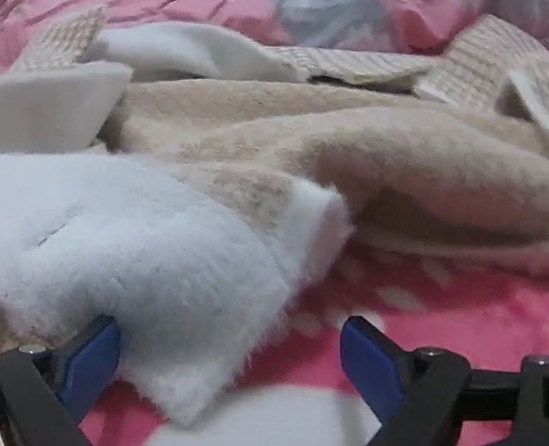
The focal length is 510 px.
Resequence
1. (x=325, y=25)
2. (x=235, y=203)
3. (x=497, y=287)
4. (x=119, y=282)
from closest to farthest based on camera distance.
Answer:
(x=119, y=282) < (x=235, y=203) < (x=497, y=287) < (x=325, y=25)

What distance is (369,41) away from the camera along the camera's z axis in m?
0.654

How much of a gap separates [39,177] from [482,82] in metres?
0.401

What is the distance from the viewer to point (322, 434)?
0.534 ft

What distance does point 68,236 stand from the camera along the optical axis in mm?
155

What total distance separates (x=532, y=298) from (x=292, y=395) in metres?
0.128

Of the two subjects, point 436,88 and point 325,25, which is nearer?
point 436,88

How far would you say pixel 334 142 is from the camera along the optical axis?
0.641ft

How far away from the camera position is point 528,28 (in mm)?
737

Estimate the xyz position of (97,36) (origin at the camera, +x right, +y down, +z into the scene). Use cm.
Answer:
(-18.6, -19.8, 49.1)

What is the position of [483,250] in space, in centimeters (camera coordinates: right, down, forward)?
(10.2, 1.4, 23.3)

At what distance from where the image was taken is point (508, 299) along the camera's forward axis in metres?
0.220

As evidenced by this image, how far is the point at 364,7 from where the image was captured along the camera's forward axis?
25.25 inches

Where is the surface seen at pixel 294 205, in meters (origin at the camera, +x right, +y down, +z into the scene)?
(0.007, -0.006, 0.173)

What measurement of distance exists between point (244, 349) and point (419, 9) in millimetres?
653

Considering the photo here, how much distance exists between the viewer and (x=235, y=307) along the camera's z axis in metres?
0.162

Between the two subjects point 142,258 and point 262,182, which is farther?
point 262,182

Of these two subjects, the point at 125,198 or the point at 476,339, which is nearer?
the point at 125,198

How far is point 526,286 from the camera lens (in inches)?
8.99

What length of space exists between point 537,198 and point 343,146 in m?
0.097

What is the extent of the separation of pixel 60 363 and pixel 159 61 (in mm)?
438

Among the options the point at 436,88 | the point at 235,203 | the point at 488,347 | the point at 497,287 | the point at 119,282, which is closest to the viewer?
the point at 119,282

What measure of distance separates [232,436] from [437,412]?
9.9 cm
